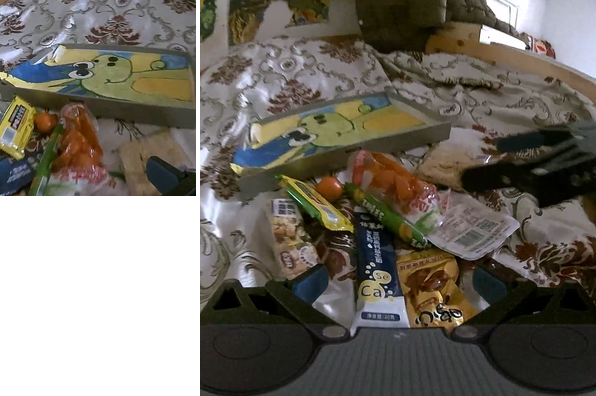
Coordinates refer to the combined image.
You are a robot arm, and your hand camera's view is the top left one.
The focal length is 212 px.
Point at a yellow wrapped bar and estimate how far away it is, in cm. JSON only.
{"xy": [13, 130], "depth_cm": 29.6}
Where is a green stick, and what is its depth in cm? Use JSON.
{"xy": [45, 166], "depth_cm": 25.6}
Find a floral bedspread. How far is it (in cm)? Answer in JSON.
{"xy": [132, 6], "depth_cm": 65.3}
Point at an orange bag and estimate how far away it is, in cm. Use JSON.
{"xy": [78, 138], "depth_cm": 26.8}
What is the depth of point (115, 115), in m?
0.316
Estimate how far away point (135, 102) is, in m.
0.290
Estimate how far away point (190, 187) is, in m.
0.069
